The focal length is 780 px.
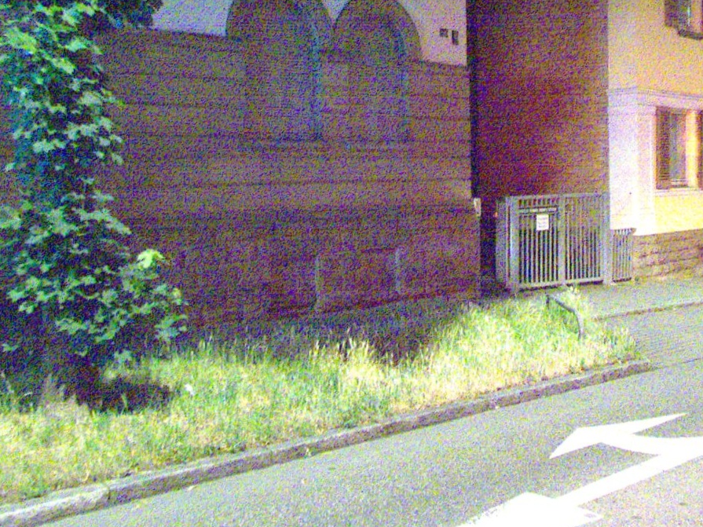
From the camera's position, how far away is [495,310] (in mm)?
9305

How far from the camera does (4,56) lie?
4526 millimetres

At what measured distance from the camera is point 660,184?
15012 mm

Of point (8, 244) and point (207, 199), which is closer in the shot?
point (8, 244)

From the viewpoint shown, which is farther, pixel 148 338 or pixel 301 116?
pixel 301 116

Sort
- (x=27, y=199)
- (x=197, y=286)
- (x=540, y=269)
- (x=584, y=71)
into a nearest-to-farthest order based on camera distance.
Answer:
(x=27, y=199) → (x=197, y=286) → (x=540, y=269) → (x=584, y=71)

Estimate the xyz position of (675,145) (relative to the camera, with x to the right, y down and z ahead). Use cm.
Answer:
(672, -236, 1609)

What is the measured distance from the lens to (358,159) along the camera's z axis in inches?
395

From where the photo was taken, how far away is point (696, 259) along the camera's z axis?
16.0 meters

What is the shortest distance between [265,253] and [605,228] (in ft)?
24.4

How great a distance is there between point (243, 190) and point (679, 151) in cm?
1113

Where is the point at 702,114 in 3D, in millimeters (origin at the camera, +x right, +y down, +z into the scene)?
(7247, -2969, 15938)

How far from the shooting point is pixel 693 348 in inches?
341

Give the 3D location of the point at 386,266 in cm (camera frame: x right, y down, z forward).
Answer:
(48, 4, 1055)

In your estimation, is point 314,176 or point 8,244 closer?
point 8,244

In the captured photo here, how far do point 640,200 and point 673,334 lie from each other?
584 centimetres

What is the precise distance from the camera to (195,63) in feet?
27.5

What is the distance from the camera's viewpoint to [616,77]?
48.4ft

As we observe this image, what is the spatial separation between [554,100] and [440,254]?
21.2 feet

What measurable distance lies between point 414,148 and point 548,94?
647cm

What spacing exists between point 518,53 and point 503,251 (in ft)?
18.4

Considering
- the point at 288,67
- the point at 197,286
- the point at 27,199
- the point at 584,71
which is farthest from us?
the point at 584,71

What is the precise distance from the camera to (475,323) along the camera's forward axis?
25.3 ft
